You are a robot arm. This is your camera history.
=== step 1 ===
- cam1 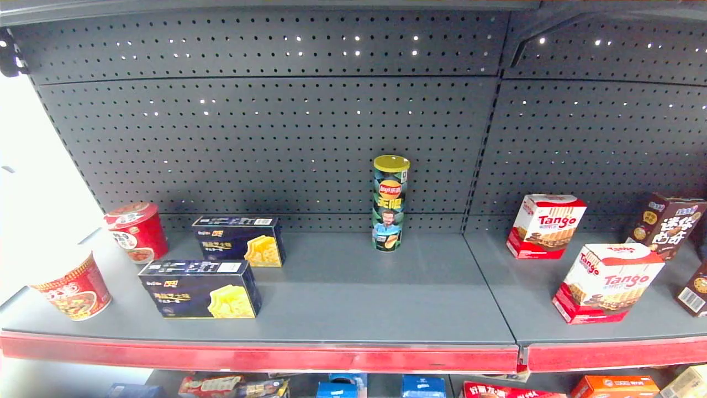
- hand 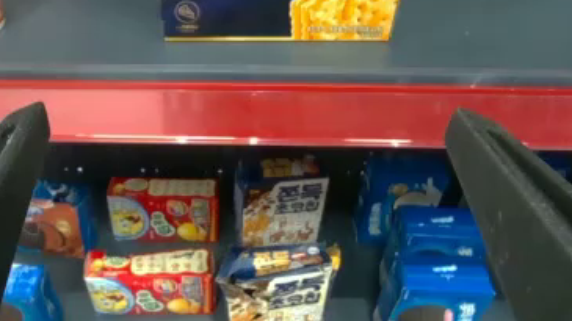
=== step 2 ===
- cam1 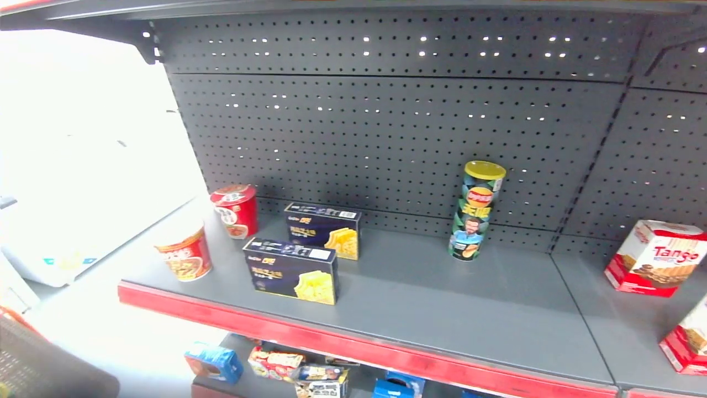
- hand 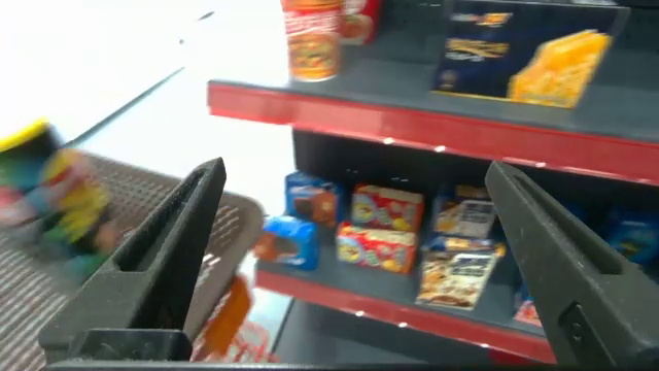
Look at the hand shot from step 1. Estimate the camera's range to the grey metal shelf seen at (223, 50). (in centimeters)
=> 35.5 cm
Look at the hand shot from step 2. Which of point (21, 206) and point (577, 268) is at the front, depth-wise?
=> Point (577, 268)
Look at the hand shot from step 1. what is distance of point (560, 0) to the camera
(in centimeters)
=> 45.5 cm
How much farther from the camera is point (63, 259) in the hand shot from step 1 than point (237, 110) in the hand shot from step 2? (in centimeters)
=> 25.4 cm
